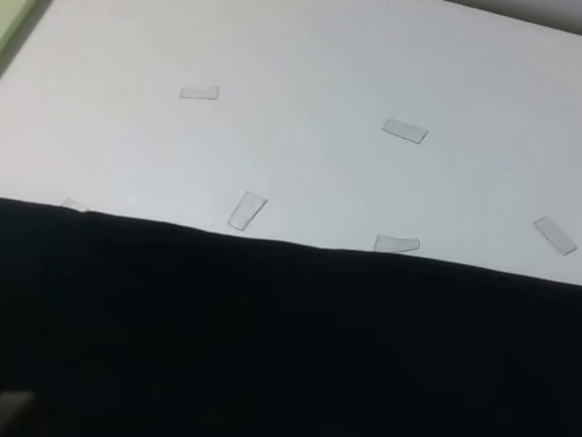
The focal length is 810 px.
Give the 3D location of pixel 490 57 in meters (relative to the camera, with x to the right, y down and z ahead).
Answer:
(0.150, -0.121, 0.608)

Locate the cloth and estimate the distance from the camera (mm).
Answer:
[280,380], 498 mm

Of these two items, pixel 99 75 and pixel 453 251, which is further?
pixel 99 75

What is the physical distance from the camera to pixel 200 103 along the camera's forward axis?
0.633 meters

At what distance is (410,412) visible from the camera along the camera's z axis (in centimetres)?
47.9

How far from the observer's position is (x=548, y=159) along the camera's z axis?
0.563 m

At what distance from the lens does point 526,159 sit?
566 millimetres

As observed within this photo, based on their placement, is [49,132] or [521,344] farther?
[49,132]

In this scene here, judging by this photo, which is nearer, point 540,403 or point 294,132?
point 540,403

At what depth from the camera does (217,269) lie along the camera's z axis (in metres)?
0.545

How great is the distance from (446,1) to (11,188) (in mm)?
362

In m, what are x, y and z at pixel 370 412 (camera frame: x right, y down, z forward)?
(0.048, 0.115, 0.479)

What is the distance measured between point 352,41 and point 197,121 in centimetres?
13.5

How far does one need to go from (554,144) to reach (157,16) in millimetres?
334

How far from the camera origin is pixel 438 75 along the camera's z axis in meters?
0.609

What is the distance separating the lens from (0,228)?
0.599 metres

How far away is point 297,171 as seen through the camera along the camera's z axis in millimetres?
592

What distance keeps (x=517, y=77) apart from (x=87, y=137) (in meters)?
0.328
